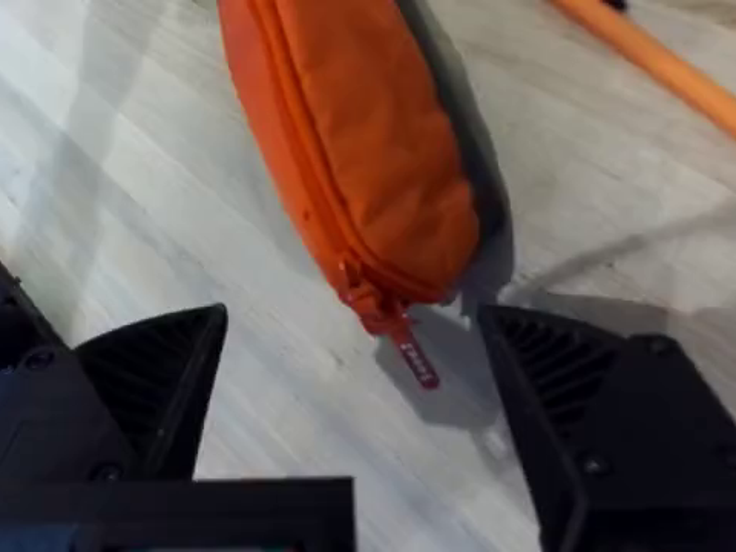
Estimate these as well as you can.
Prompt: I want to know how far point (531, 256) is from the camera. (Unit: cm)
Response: 24.6 centimeters

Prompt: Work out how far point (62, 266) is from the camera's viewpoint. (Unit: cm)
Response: 44.4 centimeters

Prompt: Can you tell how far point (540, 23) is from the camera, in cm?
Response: 23.5 centimeters

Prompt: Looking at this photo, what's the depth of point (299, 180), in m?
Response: 0.191 meters

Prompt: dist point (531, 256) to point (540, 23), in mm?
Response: 98 millimeters

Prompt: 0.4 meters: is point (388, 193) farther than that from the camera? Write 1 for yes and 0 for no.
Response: 0

